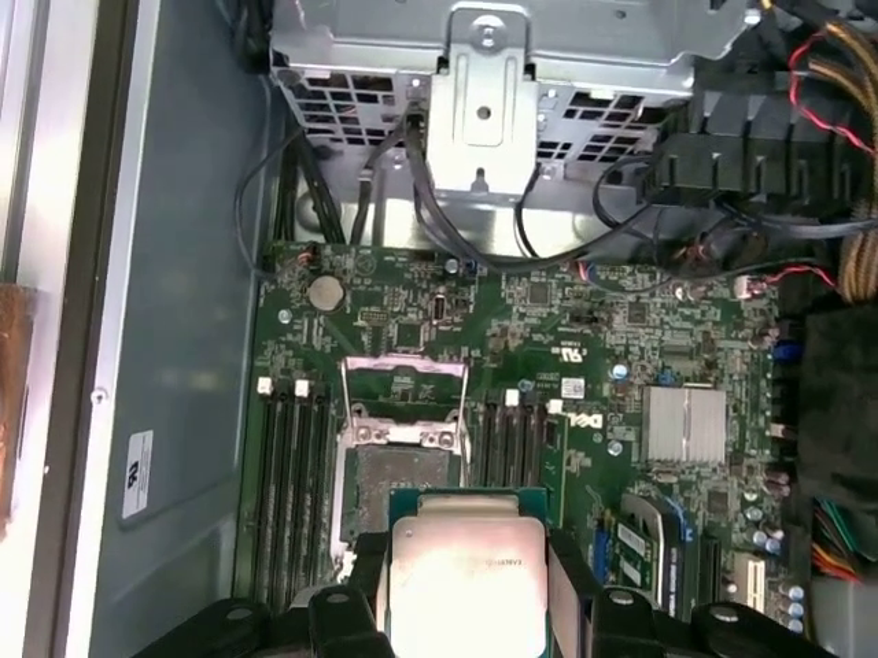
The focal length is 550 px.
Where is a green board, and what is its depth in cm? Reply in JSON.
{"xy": [563, 355], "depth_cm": 31.5}
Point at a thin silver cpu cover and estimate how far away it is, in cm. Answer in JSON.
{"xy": [468, 568], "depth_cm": 14.7}
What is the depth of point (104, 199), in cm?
16.6
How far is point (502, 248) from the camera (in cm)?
33.4
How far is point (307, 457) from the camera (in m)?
0.31
